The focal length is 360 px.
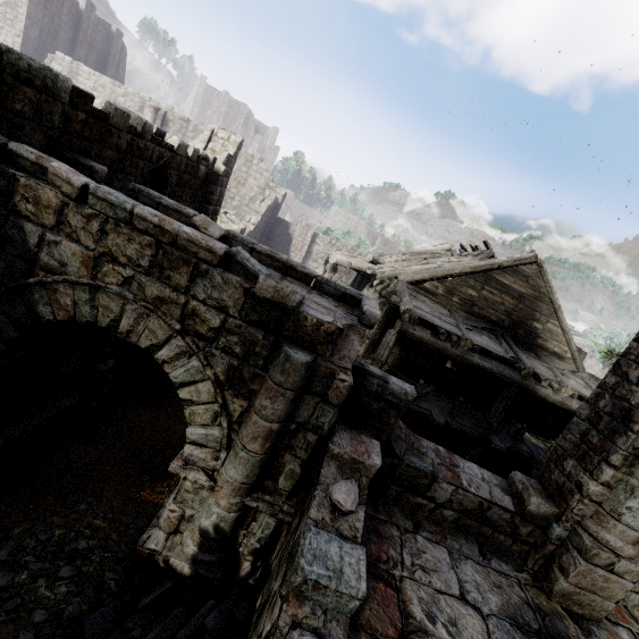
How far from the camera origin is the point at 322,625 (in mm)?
3344

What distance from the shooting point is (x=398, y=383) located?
5.58 meters

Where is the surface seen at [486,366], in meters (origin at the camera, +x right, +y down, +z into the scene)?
(5.47, 1.54, 11.62)

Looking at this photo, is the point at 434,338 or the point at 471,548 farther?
the point at 434,338

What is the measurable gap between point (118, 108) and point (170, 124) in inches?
928

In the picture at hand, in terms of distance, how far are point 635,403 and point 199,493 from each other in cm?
702

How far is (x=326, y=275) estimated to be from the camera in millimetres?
17822

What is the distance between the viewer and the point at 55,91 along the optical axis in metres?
5.49

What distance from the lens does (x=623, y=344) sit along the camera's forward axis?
52.9 meters

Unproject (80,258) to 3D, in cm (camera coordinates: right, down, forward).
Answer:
(-296, -75, 466)

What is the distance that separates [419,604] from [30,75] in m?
8.66

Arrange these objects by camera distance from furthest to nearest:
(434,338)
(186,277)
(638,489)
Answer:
(434,338) → (638,489) → (186,277)

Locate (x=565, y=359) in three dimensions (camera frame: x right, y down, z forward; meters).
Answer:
(9.95, 1.62, 14.23)

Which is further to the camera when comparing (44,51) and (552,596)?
(44,51)

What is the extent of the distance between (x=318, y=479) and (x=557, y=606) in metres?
4.81

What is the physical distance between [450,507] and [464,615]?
1.74 m

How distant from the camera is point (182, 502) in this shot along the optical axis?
5.34 meters

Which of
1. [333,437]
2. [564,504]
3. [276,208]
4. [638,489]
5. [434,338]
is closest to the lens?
[333,437]

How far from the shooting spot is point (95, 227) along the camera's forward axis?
15.0 feet

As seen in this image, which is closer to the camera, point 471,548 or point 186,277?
point 186,277

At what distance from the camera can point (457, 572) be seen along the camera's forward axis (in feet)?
17.5

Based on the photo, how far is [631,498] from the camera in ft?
17.7

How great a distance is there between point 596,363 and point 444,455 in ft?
200
